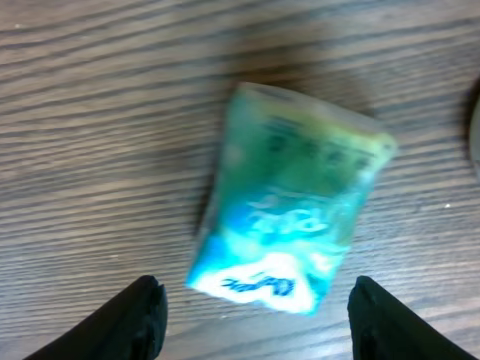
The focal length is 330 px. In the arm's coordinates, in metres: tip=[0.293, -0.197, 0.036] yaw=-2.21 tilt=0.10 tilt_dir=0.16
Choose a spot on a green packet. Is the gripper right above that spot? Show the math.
Green packet: at (307, 151)
Spot straight below the gripper: (247, 262)
Offset right in the image ≈ 0.017 m
Offset up in the image ≈ 0.039 m
Image right, in the arm's axes = (cos(yaw), sin(yaw)) = (cos(-2.21), sin(-2.21)) = (-0.597, -0.803)
Image up, in the arm's axes = (-sin(yaw), cos(yaw)) = (0.803, -0.597)
Move = offset right × image right + offset up × image up = 0.017 × (-0.597, -0.803) + 0.039 × (0.803, -0.597) = (0.021, -0.037) m
Target = tip + move = (0.293, -0.197) + (0.021, -0.037) = (0.314, -0.234) m
Length of the move = √(0.021² + (-0.037)²) = 0.043 m
Lined up (within 0.02 m)? 0.043 ≥ 0.02, so no
